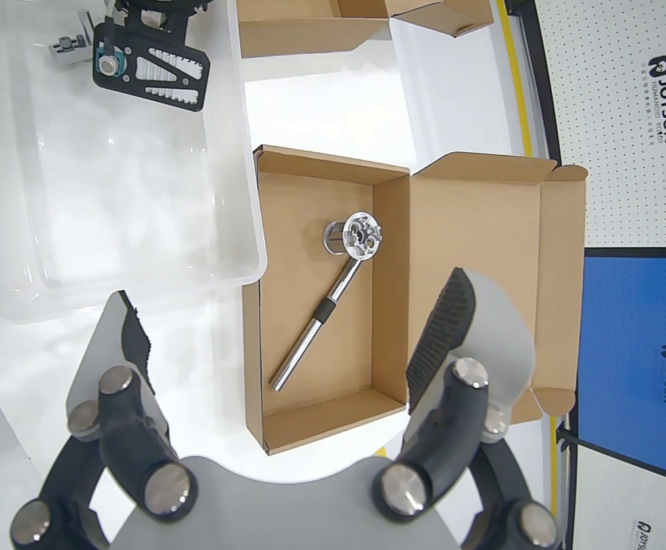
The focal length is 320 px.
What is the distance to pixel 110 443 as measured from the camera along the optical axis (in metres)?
0.06

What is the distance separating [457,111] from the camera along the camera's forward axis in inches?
61.25

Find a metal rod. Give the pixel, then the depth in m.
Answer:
[310, 332], 0.407 m

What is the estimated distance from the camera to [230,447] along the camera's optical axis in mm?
373

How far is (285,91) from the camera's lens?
37.0 centimetres

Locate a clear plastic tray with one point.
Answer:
[249,188]

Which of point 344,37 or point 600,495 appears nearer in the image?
point 344,37

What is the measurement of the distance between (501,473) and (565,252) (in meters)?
0.50

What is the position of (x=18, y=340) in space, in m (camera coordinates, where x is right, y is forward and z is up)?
(-0.281, 0.246, -0.061)

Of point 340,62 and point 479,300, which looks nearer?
point 479,300

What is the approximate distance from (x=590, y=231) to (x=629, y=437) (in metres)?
1.42

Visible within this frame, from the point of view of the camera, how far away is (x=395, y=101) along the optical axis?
1.564 ft

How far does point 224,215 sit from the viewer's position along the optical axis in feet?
1.09

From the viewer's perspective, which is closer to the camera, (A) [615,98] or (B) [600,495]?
(A) [615,98]

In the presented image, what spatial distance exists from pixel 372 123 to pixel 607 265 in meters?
2.06

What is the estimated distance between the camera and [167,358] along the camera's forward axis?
1.056 feet

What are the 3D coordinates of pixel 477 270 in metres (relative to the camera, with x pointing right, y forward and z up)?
(0.196, 0.451, 0.004)

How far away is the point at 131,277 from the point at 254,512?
0.31 metres

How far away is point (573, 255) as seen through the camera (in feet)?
1.56
